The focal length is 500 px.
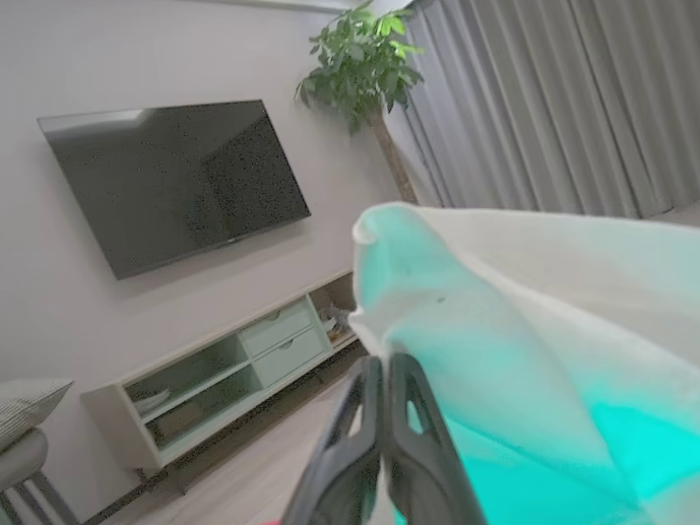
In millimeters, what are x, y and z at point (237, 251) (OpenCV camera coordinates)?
(-594, -52, 2740)

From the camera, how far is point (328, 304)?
2964mm

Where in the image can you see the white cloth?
(696, 382)

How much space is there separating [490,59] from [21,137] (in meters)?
2.854

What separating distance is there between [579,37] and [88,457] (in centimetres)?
353.6

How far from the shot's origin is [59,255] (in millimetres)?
2161

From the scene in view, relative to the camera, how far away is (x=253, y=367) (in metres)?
2.218

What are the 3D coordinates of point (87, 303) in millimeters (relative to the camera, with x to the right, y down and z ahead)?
(-1101, 176, 2171)

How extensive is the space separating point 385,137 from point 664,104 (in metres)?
1.723

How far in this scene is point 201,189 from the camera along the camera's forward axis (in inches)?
102.54

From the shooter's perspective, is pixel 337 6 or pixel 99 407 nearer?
pixel 99 407

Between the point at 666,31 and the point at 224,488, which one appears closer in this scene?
the point at 224,488

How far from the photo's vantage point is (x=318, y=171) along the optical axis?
10.844ft

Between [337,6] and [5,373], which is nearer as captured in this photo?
[5,373]

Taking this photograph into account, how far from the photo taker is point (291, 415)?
228.5cm

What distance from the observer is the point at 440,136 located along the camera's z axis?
13.068ft

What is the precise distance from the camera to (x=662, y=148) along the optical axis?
3065 mm

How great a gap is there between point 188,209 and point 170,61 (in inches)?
33.53
